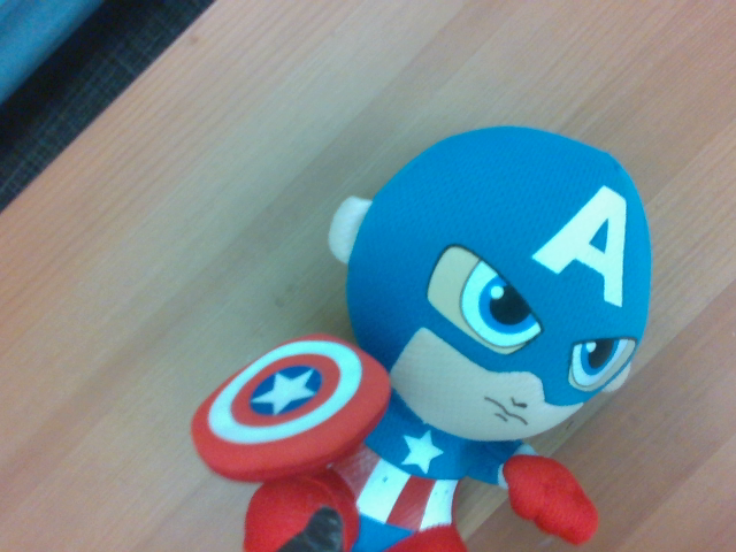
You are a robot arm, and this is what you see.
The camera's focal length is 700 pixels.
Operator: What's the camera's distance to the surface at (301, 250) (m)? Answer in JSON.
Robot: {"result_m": 0.243}
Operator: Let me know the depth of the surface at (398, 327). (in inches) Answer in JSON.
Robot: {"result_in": 6.9}
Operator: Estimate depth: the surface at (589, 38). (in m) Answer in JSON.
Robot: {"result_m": 0.245}
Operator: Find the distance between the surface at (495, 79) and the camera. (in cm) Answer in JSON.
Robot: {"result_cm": 24.4}
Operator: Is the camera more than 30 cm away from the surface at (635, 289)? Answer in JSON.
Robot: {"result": false}
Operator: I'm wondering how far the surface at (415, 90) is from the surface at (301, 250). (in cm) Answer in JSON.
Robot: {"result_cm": 6.8}
